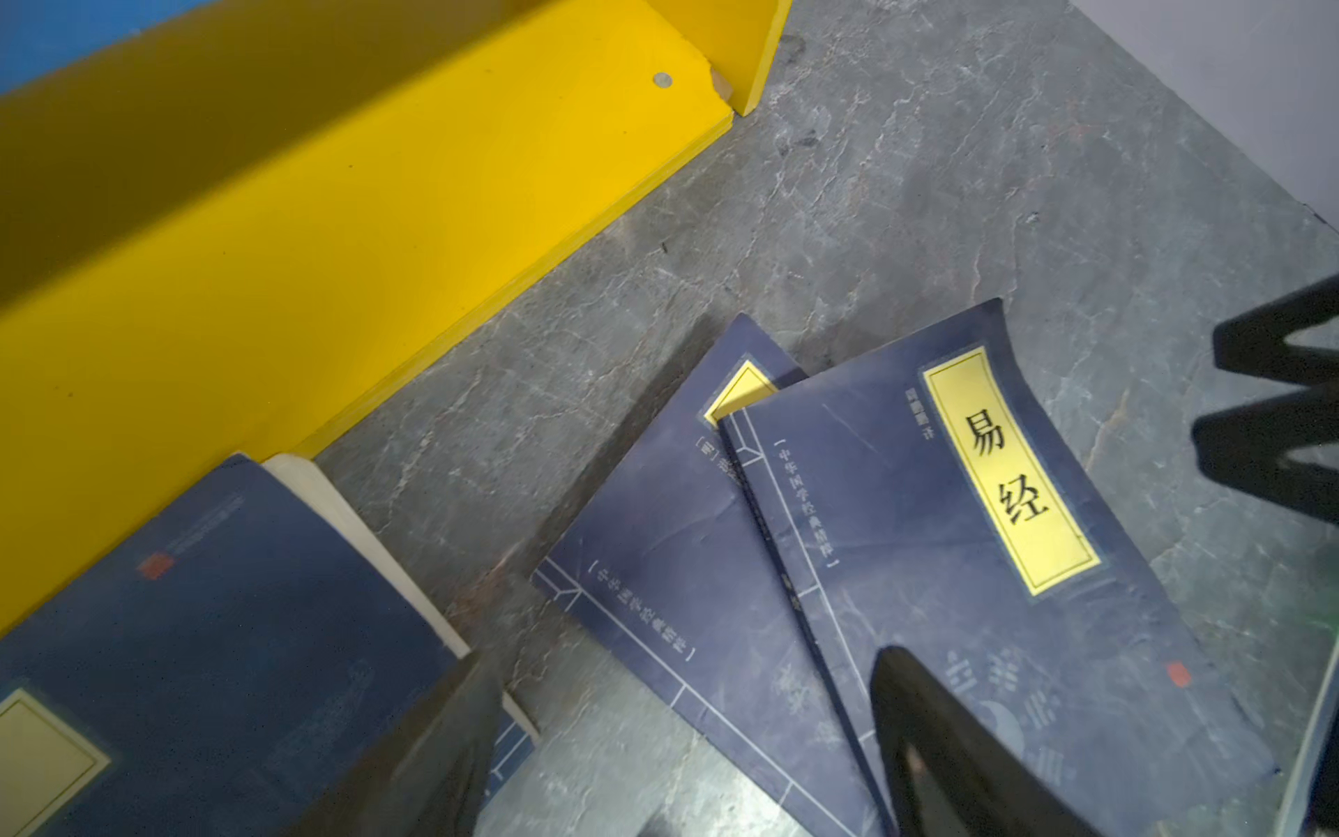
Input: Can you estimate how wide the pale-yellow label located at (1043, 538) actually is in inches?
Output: 1 inch.
